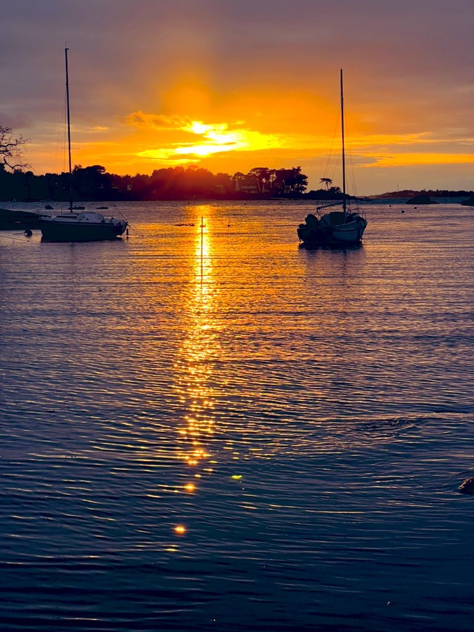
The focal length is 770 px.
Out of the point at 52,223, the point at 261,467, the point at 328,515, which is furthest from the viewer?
the point at 52,223

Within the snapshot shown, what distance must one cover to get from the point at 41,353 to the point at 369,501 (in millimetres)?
12070

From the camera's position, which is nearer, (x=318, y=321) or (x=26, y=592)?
(x=26, y=592)

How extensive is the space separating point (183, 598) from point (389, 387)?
9.08 meters

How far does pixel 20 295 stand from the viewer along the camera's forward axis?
33.4 m

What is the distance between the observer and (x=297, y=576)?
7.73 m

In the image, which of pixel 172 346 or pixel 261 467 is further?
pixel 172 346

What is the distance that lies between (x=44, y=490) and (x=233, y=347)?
1098 cm

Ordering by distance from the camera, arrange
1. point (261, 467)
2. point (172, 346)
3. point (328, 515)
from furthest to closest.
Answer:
point (172, 346), point (261, 467), point (328, 515)

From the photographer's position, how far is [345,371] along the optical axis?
1723cm

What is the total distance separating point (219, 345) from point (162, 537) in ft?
40.7

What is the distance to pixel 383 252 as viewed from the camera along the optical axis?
6606 centimetres

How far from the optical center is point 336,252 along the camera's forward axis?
216 ft

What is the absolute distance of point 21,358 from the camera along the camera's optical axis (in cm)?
1894

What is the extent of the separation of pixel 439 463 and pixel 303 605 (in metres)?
4.38

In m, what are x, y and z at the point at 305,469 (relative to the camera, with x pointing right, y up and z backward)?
(0.96, -2.14, -10.74)

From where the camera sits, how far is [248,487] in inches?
396

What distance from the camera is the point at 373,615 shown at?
7062 mm

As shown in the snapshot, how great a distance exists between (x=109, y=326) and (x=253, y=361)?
7.10 metres

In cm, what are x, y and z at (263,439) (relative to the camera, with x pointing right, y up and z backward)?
(42, -194, -1213)

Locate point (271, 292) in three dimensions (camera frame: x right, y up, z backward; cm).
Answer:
(160, 109, -3534)

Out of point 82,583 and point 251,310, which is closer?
point 82,583

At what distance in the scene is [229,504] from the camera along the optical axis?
9508 millimetres
